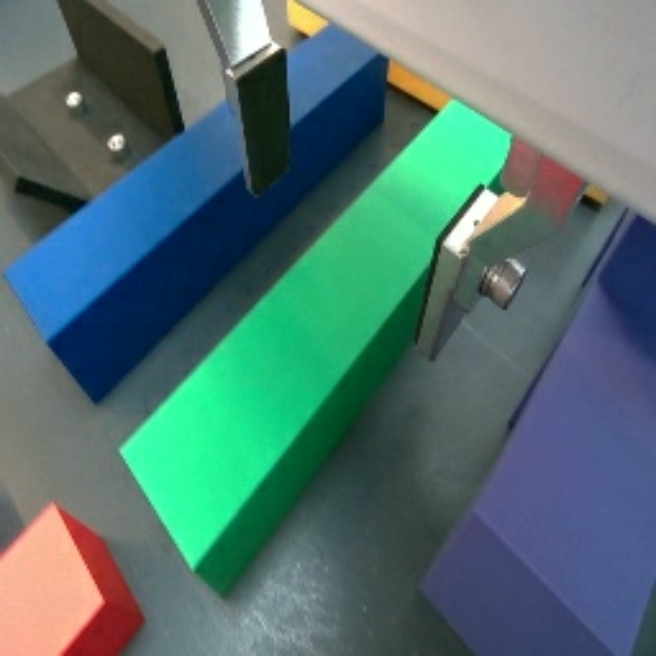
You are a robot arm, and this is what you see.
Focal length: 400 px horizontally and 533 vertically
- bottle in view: False
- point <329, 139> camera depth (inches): 8.4
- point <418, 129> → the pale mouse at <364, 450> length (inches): No pale mouse in view
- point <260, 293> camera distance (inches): 7.5
